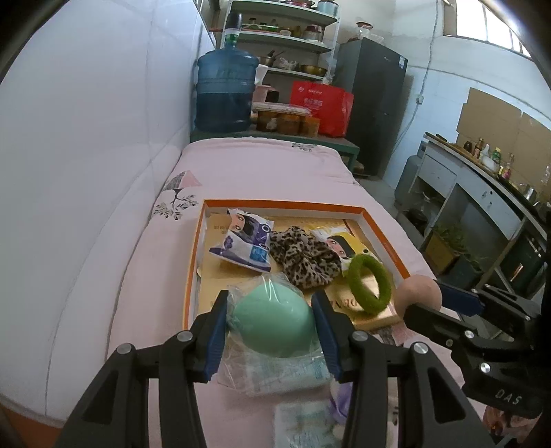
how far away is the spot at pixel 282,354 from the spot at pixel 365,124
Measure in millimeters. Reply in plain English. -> Estimated: 2190 millimetres.
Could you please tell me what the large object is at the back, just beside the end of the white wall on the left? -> It is a large blue water jug.
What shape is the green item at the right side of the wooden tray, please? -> Curved, like an upside-down U
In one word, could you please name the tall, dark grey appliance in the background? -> Refrigerator
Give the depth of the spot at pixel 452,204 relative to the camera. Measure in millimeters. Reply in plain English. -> Maybe 950 millimetres.
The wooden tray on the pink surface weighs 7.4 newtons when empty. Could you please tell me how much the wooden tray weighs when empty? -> The wooden tray weighs 7.4 newtons when empty.
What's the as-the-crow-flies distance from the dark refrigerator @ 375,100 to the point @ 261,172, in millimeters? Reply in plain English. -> Somewhere around 1855 millimetres.
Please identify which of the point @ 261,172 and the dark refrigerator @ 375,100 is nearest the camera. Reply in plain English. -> Looks like the point @ 261,172.
